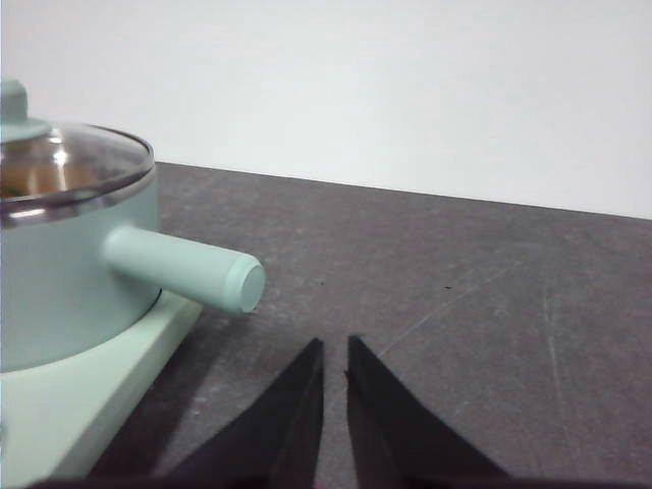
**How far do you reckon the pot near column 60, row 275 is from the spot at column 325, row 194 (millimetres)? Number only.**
485

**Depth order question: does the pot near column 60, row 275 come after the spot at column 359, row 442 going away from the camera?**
Yes.

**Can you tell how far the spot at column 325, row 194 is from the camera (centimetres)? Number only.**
69.2

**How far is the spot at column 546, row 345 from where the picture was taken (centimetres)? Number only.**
39.0

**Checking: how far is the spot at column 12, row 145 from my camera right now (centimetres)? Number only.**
24.6

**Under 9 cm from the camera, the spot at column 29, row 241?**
No.

